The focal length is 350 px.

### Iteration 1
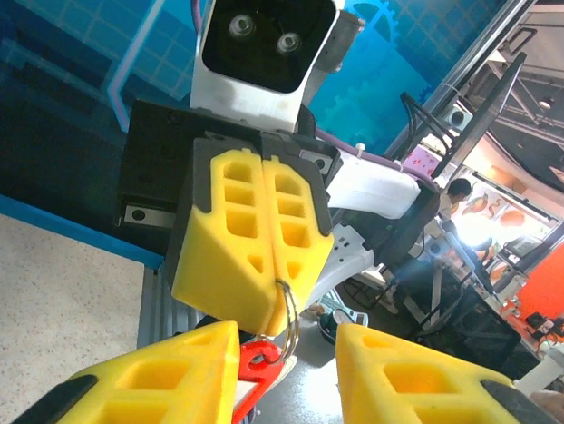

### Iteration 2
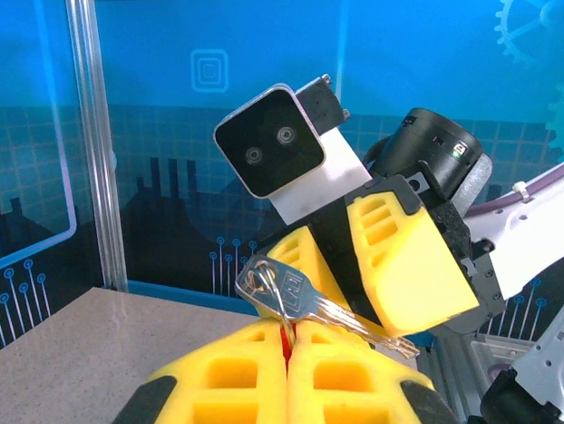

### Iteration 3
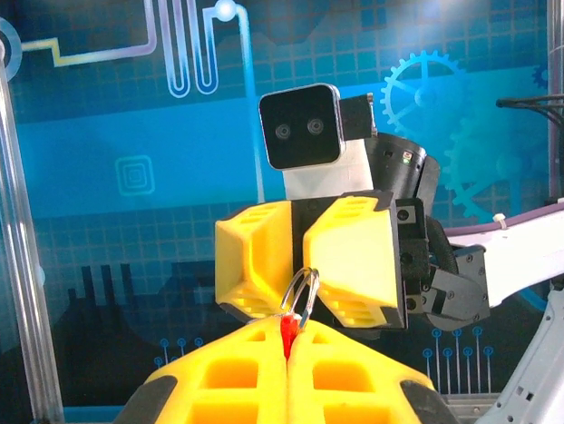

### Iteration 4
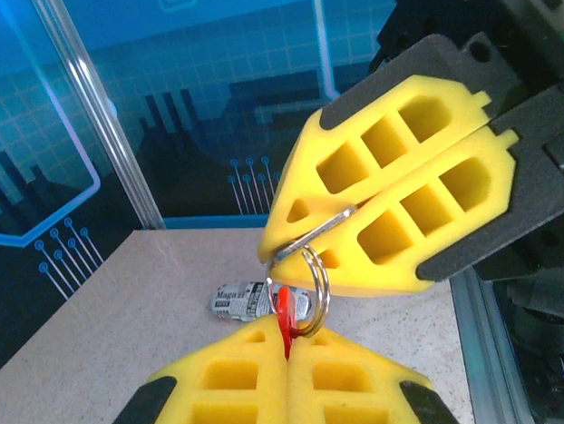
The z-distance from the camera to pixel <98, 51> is 0.71 metres.
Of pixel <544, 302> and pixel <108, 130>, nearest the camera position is pixel <544, 302>.
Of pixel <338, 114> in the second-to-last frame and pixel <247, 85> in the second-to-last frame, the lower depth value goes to pixel <338, 114> in the second-to-last frame.
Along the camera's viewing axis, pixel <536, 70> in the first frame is 4.46 metres out.
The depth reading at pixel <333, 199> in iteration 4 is 0.08 metres.
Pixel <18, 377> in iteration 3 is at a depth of 0.70 metres.
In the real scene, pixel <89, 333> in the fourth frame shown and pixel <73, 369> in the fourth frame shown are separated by 0.07 metres, point to point.
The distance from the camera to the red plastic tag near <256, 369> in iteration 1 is 0.10 metres.
